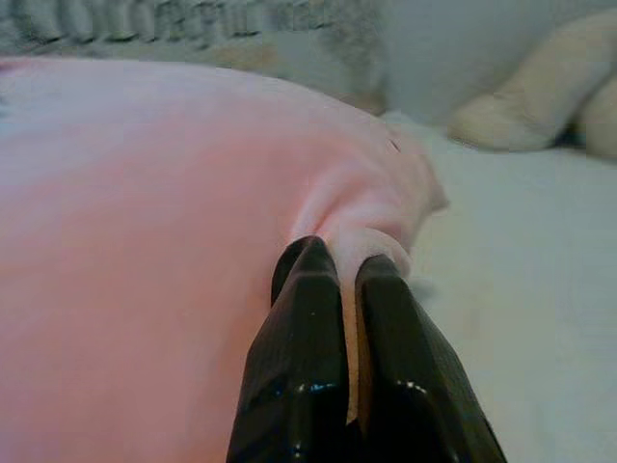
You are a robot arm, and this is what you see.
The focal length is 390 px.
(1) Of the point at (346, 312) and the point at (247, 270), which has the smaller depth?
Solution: the point at (346, 312)
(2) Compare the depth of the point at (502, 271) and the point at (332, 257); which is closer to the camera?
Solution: the point at (332, 257)
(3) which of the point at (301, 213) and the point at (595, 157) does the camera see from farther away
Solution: the point at (595, 157)
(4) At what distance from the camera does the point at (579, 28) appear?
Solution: 86.1 cm
